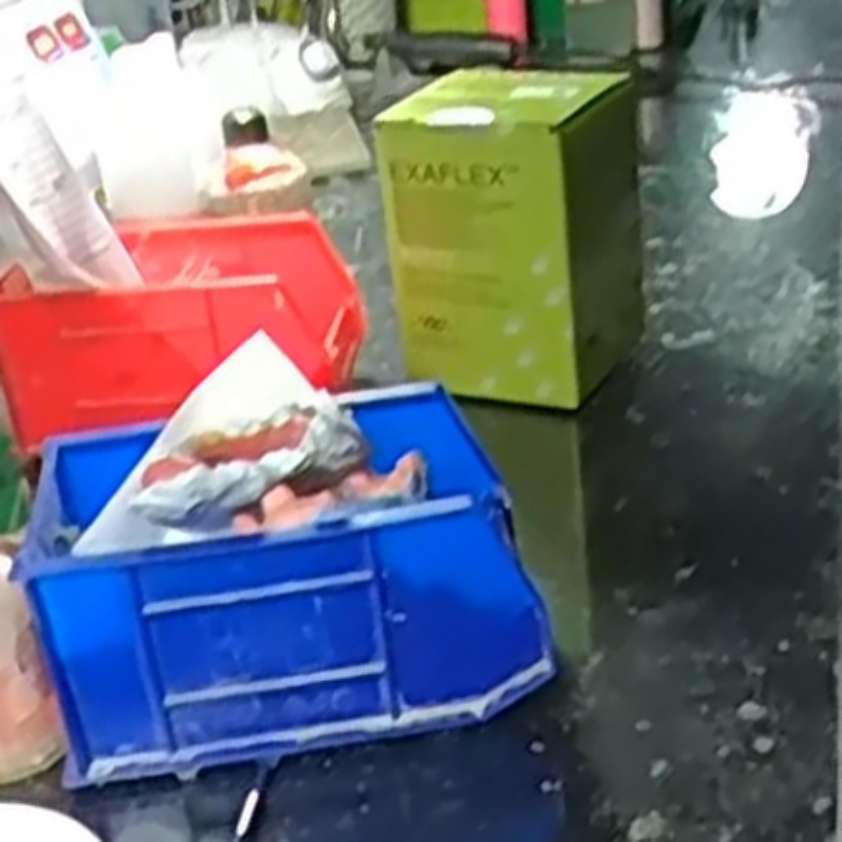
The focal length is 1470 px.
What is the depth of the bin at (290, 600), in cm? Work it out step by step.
Edges: (33, 617), (514, 529)
Real size ≈ 17.5 cm
Size in the image = √((514 − 33)² + (617 − 529)²) = 489 px
Distance from the camera = focal length × real size ÷ size in the image = 1470 × 17.5 ÷ 489 = 52.6 cm
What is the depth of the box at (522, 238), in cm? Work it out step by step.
Edges: (506, 69), (508, 403)
Real size ≈ 16.9 cm
Size in the image = √((508 − 506)² + (403 − 69)²) = 334 px
Distance from the camera = focal length × real size ÷ size in the image = 1470 × 16.9 ÷ 334 = 74.4 cm
